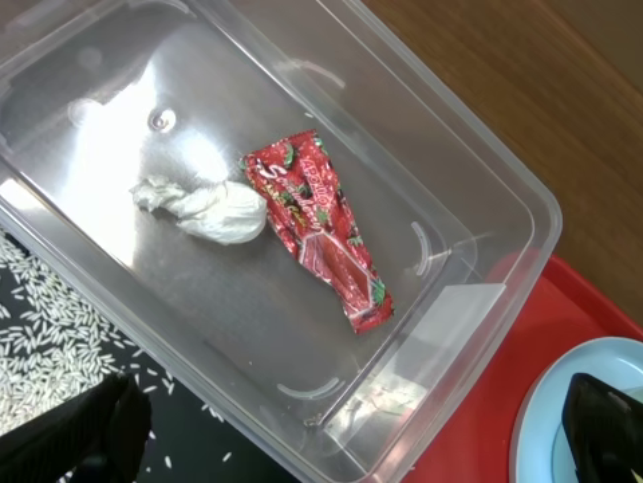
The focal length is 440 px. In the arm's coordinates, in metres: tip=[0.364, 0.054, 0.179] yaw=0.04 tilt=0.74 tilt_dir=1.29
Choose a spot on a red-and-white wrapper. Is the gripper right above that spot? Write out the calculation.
Red-and-white wrapper: at (322, 228)
Spot straight below the gripper: (272, 363)
Offset right in the image ≈ 0.025 m
Offset up in the image ≈ 0.085 m
Image right, in the arm's axes = (cos(yaw), sin(yaw)) = (cos(0.04), sin(0.04)) = (0.999, 0.040)
Image up, in the arm's axes = (-sin(yaw), cos(yaw)) = (-0.040, 0.999)
Move = offset right × image right + offset up × image up = 0.025 × (0.999, 0.040) + 0.085 × (-0.040, 0.999) = (0.022, 0.086) m
New position = tip + move = (0.364, 0.054) + (0.022, 0.086) = (0.386, 0.140) m
Distance to move = √(0.022² + 0.086²) = 0.089 m
Lined up (within 0.02 m)? 0.089 ≥ 0.02, so no
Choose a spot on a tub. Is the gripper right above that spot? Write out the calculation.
Tub: at (489, 175)
Spot straight below the gripper: (272, 363)
Offset right in the image ≈ 0.105 m
Offset up in the image ≈ 0.104 m
Image right, in the arm's axes = (cos(yaw), sin(yaw)) = (cos(0.04), sin(0.04)) = (0.999, 0.040)
Image up, in the arm's axes = (-sin(yaw), cos(yaw)) = (-0.040, 0.999)
Move = offset right × image right + offset up × image up = 0.105 × (0.999, 0.040) + 0.104 × (-0.040, 0.999) = (0.101, 0.108) m
New position = tip + move = (0.364, 0.054) + (0.101, 0.108) = (0.465, 0.162) m
Distance to move = √(0.101² + 0.108²) = 0.148 m
Lined up (within 0.02 m)? 0.148 ≥ 0.02, so no
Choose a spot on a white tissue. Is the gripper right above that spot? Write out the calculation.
White tissue: at (201, 209)
Spot straight below the gripper: (272, 363)
Offset right in the image ≈ -0.048 m
Offset up in the image ≈ 0.085 m
Image right, in the arm's axes = (cos(yaw), sin(yaw)) = (cos(0.04), sin(0.04)) = (0.999, 0.040)
Image up, in the arm's axes = (-sin(yaw), cos(yaw)) = (-0.040, 0.999)
Move = offset right × image right + offset up × image up = -0.048 × (0.999, 0.040) + 0.085 × (-0.040, 0.999) = (-0.051, 0.083) m
New position = tip + move = (0.364, 0.054) + (-0.051, 0.083) = (0.313, 0.137) m
Distance to move = √((-0.051)² + 0.083²) = 0.097 m
Lined up (within 0.02 m)? 0.097 ≥ 0.02, so no
